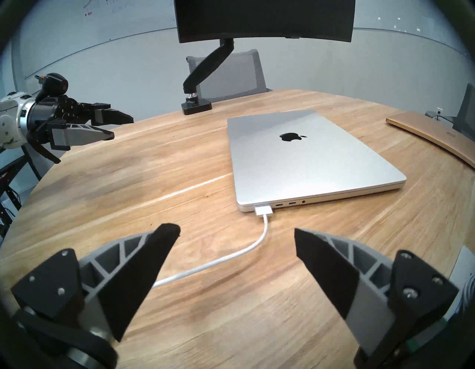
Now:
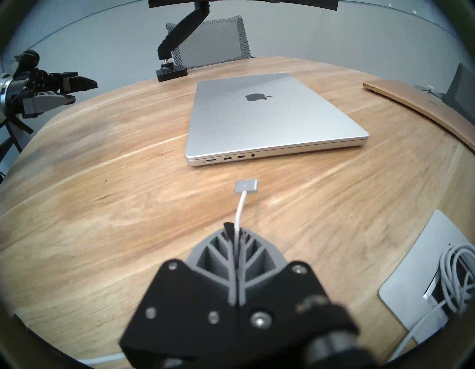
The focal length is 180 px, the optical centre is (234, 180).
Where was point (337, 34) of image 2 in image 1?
[346, 61]
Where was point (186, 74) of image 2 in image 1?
[210, 108]
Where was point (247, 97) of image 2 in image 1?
[281, 136]
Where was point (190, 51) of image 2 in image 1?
[210, 84]
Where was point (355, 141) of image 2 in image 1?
[396, 185]
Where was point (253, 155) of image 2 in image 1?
[304, 202]
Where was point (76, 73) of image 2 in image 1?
[108, 105]
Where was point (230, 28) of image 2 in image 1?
[247, 61]
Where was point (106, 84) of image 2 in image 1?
[125, 111]
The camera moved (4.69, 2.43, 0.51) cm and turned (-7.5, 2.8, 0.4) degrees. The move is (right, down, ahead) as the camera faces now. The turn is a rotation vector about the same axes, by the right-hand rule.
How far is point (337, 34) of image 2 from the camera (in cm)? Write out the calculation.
Same point in image 1: (346, 61)
Lens distortion: too large to triangulate
Depth ≈ 184.1 cm
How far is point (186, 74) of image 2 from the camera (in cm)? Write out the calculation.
Same point in image 1: (210, 108)
Lens distortion: too large to triangulate
Depth ≈ 57.0 cm
